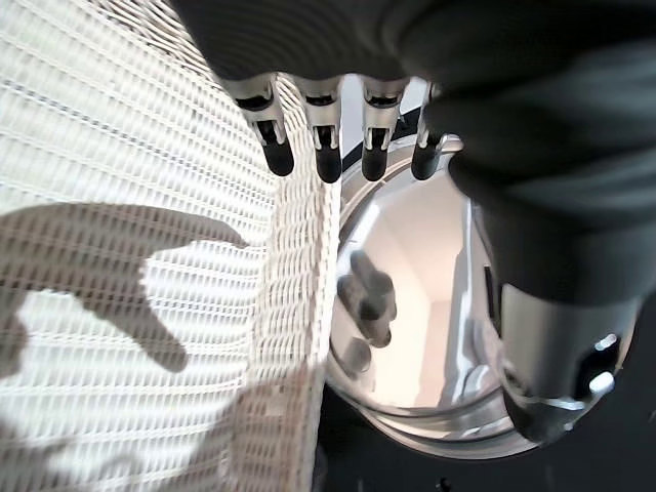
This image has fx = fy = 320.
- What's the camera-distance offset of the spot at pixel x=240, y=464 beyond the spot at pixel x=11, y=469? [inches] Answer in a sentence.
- The gap is 3 in.
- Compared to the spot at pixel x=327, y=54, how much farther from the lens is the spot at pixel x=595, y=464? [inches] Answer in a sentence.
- My estimate is 7 in.
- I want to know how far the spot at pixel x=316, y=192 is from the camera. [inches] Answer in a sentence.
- I'd estimate 11 in.
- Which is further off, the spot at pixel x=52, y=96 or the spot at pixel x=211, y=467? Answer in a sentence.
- The spot at pixel x=211, y=467 is more distant.
